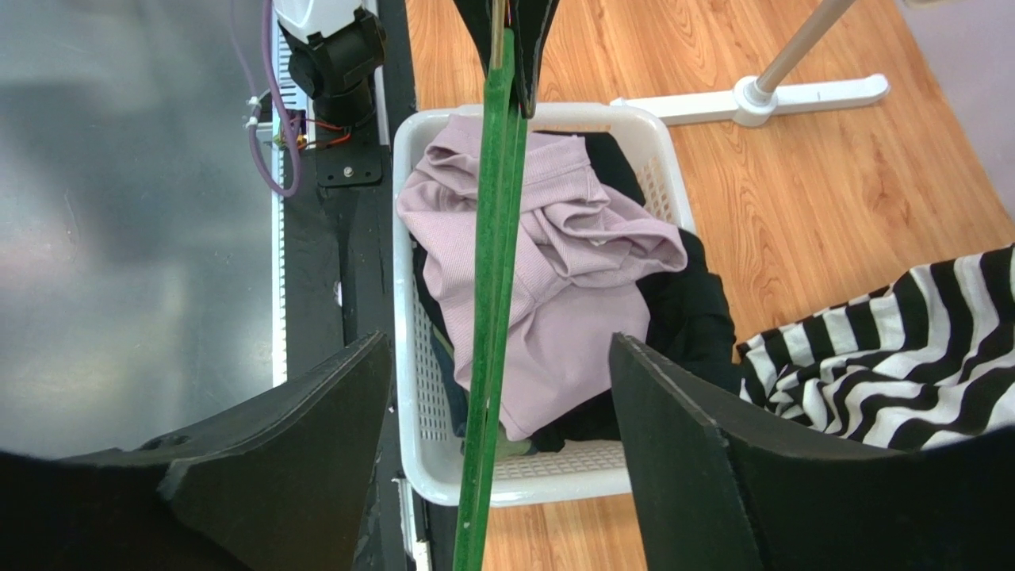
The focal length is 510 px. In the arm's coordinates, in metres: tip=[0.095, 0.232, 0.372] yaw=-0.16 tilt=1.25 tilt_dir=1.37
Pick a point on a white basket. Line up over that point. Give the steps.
White basket: pixel (580, 473)
Going straight down, the gripper lands at: (495, 351)
Error right in the picture ≈ 0.088 m
Error up in the picture ≈ -0.032 m
Picture right, in the arm's axes = (cos(yaw), sin(yaw)) = (cos(-0.16), sin(-0.16)) = (0.987, -0.159)
Picture up, in the arm's axes = (-sin(yaw), cos(yaw)) = (0.159, 0.987)
Move = error right × picture right + error up × picture up = 0.088 × (0.987, -0.159) + (-0.032) × (0.159, 0.987) = (0.082, -0.046) m
Goal = tip + move = (0.095, 0.232) + (0.082, -0.046) = (0.177, 0.186) m
Length of the move = √(0.082² + (-0.046)²) = 0.094 m
Lined up before the move (within 0.02 m)? 0.094 ≥ 0.02, so no
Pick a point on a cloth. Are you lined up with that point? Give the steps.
Cloth: pixel (886, 371)
Going straight down, the gripper lands at: (495, 351)
Error right in the picture ≈ 0.329 m
Error up in the picture ≈ 0.040 m (as if seen from straight overhead; perspective puts the point's pixel below the landing spot)
Picture right, in the arm's axes = (cos(yaw), sin(yaw)) = (cos(-0.16), sin(-0.16)) = (0.987, -0.159)
Picture up, in the arm's axes = (-sin(yaw), cos(yaw)) = (0.159, 0.987)
Move = error right × picture right + error up × picture up = 0.329 × (0.987, -0.159) + 0.040 × (0.159, 0.987) = (0.331, -0.013) m
Goal = tip + move = (0.095, 0.232) + (0.331, -0.013) = (0.426, 0.219) m
Length of the move = √(0.331² + (-0.013)²) = 0.331 m
Lined up (within 0.02 m)? 0.331 ≥ 0.02, so no
